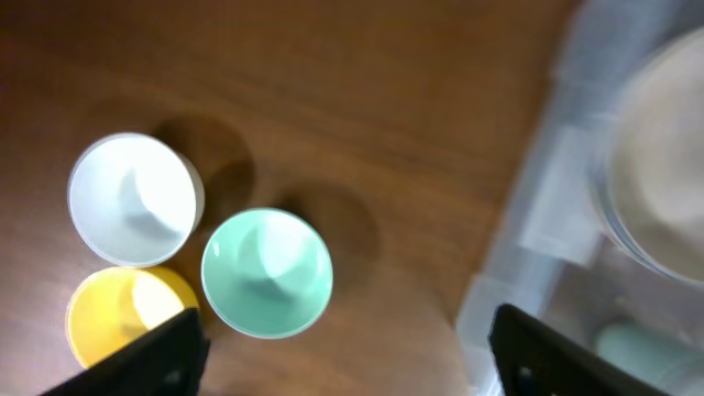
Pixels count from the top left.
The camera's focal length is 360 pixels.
**How far from the camera would you say the surface at column 631, row 195 is, in centimetres? Tell me briefly.**
Roughly 31.9 centimetres.

**Can you tell how far the surface at column 22, row 118 is from the camera, in centimetres? Tell me briefly.**
The depth is 36.6 centimetres.

**how far away is the surface at column 495, row 98 from the surface at column 631, row 195
Give it in centimetres. Tell me briefly.**
Around 15.0 centimetres, point to point.

**So how far is the surface at column 343, row 173 from the surface at column 22, row 118, in centimetres? Tell me briefly.**
Straight line: 33.8 centimetres.

